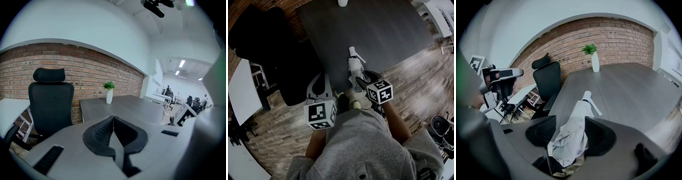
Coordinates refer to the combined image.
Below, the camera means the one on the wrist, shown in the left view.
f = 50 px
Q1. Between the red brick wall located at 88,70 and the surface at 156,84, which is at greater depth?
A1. The surface at 156,84

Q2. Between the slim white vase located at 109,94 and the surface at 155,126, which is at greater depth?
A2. The slim white vase located at 109,94

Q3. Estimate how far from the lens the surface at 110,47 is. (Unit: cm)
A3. 61.1 cm

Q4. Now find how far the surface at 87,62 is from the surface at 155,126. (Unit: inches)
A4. 39.1 in

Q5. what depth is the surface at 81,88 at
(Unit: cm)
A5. 65.0 cm

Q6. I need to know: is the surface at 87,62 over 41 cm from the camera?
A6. Yes

